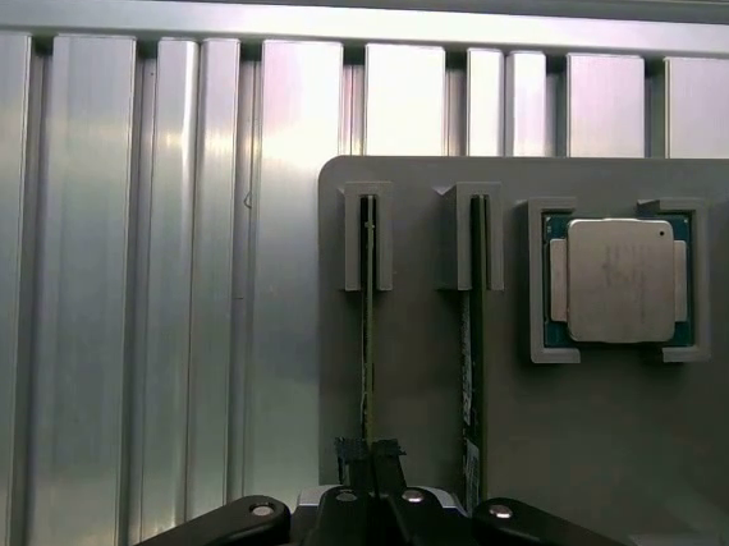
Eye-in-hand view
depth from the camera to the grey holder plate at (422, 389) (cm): 18.1
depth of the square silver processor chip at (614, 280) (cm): 17.2
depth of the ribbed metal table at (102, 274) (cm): 18.8
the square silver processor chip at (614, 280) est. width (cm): 3.8
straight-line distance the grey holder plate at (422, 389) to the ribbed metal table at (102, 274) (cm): 12.6
